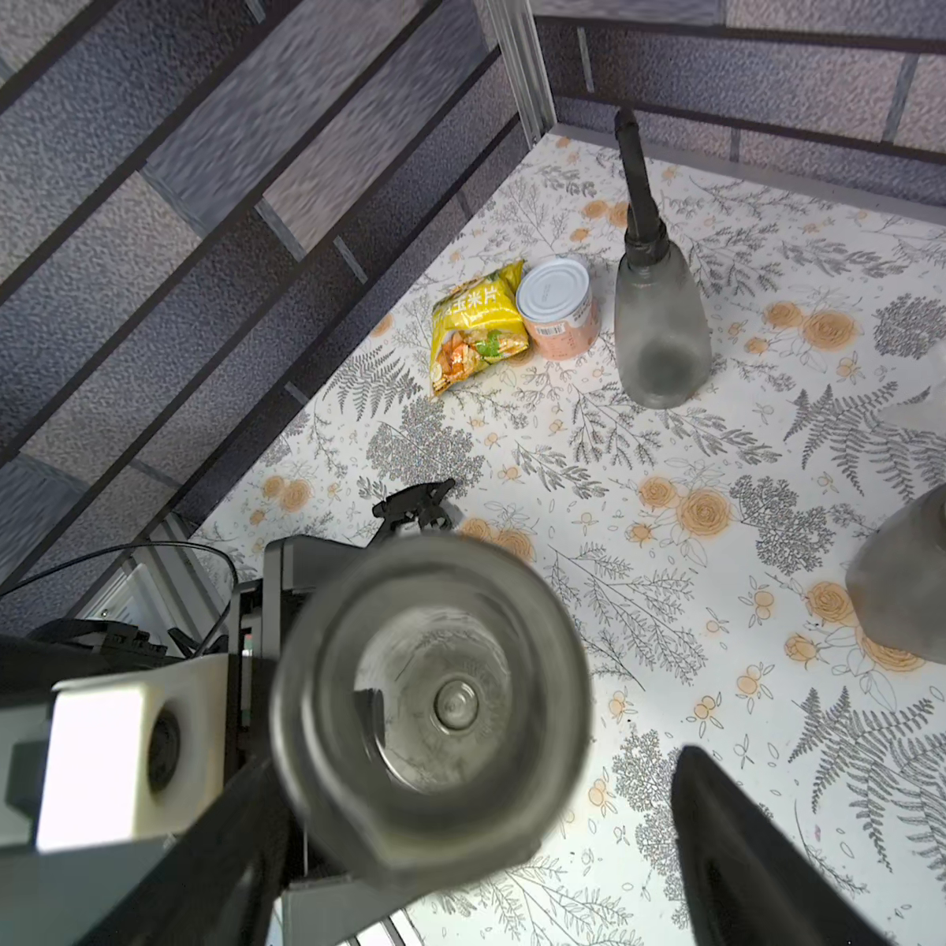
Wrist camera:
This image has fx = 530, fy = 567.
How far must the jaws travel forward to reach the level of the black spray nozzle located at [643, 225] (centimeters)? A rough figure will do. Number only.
34
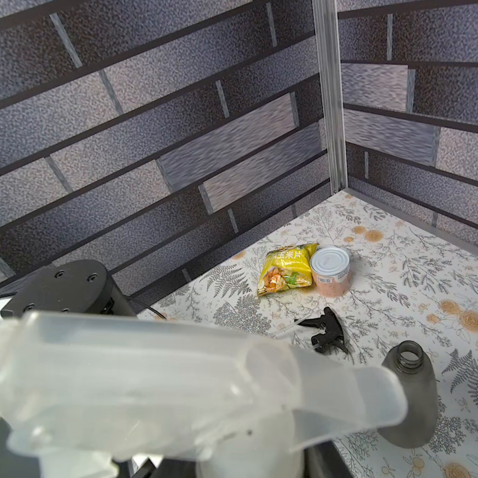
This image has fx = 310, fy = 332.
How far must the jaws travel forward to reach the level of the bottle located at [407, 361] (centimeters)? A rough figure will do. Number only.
19
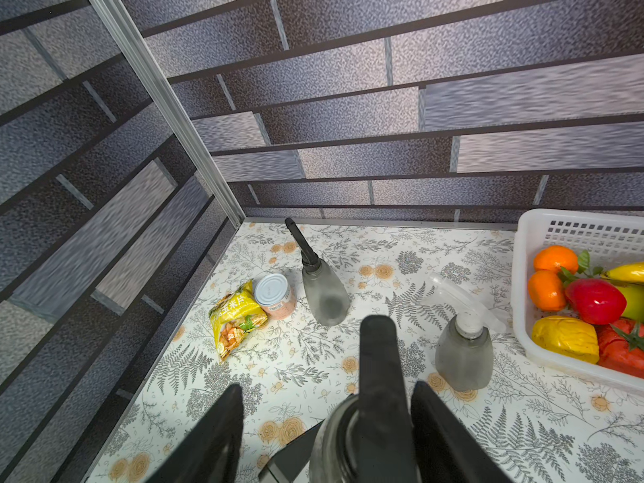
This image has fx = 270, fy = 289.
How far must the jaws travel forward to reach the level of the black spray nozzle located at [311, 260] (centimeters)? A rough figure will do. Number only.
33
